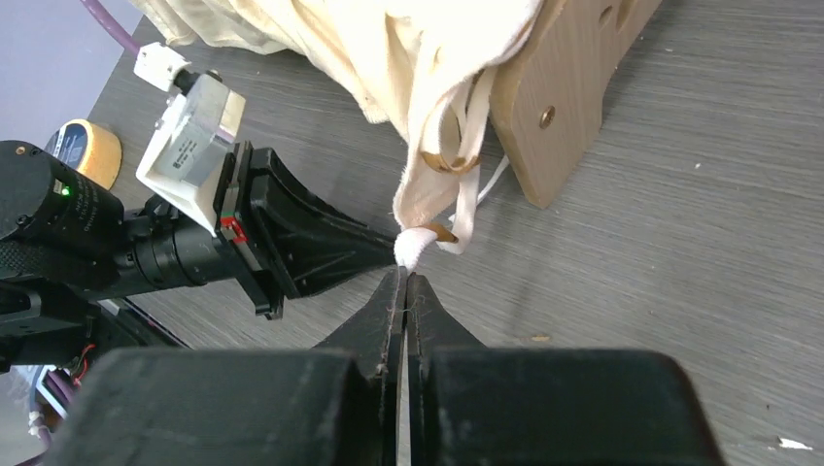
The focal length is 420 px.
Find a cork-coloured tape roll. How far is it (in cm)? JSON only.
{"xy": [84, 146], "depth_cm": 49.8}
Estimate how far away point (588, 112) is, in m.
0.26
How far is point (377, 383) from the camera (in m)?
0.05
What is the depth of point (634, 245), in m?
0.27
